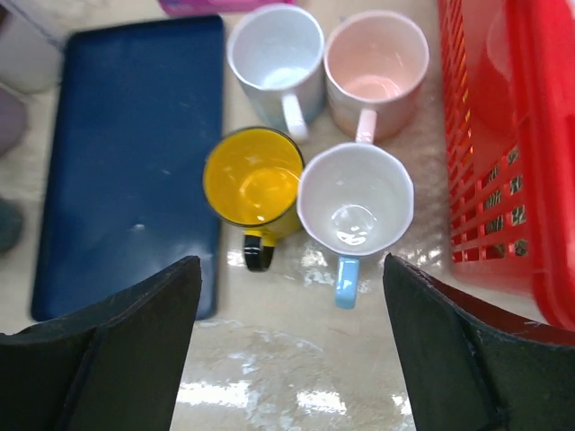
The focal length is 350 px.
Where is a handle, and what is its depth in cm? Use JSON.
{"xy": [348, 271], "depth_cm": 24.8}
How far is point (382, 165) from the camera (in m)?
0.257
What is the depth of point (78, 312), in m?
0.088
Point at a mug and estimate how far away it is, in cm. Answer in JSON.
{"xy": [276, 44], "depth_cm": 34.6}
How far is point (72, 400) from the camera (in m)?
0.064
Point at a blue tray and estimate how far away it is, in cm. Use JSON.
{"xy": [138, 120], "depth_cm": 42.2}
